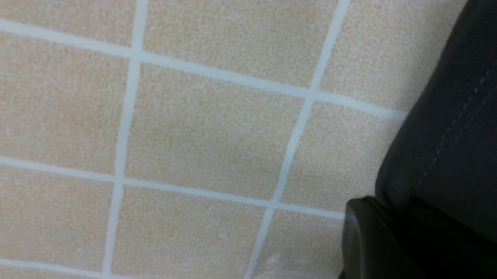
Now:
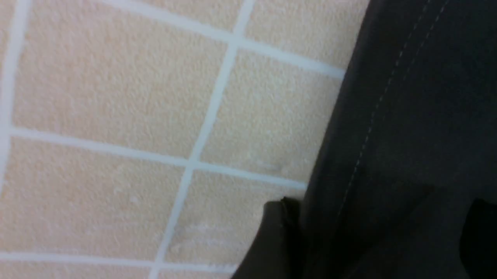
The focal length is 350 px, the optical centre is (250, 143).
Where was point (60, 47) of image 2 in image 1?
[163, 113]
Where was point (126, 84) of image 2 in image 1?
[216, 138]
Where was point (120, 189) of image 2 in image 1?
[210, 226]
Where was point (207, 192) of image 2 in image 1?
[286, 228]
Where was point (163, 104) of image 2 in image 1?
[247, 153]
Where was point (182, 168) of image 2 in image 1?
[264, 207]
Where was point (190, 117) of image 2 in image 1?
[271, 164]
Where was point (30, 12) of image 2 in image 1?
[140, 87]
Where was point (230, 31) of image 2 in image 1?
[307, 87]
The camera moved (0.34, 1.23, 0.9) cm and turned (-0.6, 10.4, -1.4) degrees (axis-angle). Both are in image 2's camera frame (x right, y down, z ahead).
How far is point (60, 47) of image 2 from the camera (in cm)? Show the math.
In image 1: (163, 113)
Lens distortion: small
Corrected for the turn = (163, 113) rotated by (0.6, -10.4, 1.4) degrees = (92, 104)
Parallax in y = 104 - 47 = 57 px
Pixels from centre = 104 - 143 = -39 px
Depth = (focal length * move down - pixels from centre * move ahead) / parallax = (350 * 1.23 - (-39) * 0.9) / 57 = (430.5 - (-35.1)) / 57 = 465.6 / 57 = 8.2 cm
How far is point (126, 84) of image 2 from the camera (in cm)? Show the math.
In image 1: (216, 138)
Lens distortion: small
Corrected for the turn = (216, 138) rotated by (0.6, -10.4, 1.4) degrees = (150, 132)
Parallax in y = 132 - 84 = 48 px
Pixels from centre = 132 - 143 = -11 px
Depth = (focal length * move down - pixels from centre * move ahead) / parallax = (350 * 1.23 - (-11) * 0.9) / 48 = (430.5 - (-9.9)) / 48 = 440.4 / 48 = 9.2 cm
